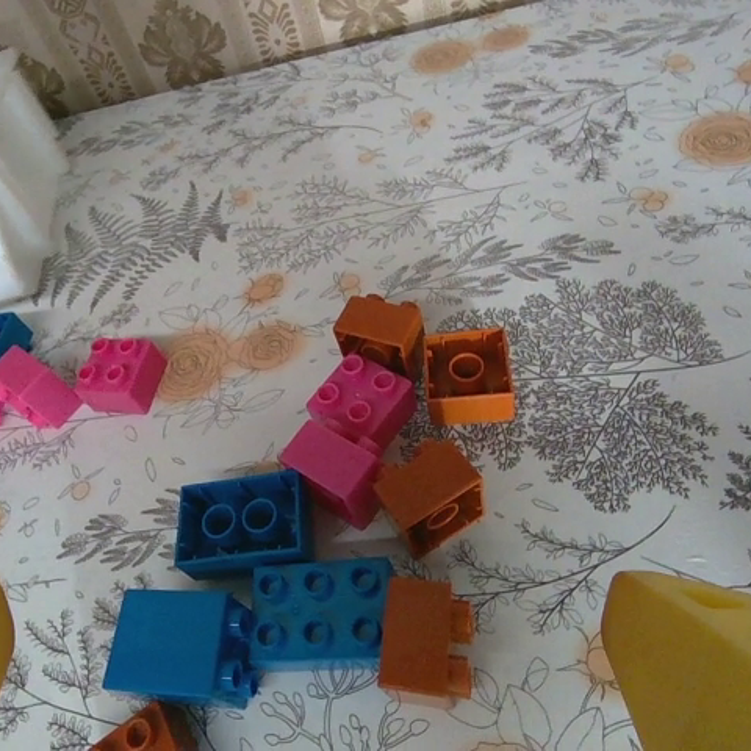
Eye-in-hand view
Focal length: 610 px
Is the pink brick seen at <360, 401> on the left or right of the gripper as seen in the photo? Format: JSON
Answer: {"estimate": "right"}
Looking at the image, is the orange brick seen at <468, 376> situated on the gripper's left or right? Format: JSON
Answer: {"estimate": "right"}
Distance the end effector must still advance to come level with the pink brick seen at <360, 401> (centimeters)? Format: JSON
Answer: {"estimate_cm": 14.0}
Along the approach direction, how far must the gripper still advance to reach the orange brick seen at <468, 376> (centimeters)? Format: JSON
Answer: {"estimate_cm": 15.1}
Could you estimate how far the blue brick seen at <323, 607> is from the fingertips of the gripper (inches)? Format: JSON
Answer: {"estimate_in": 4.5}
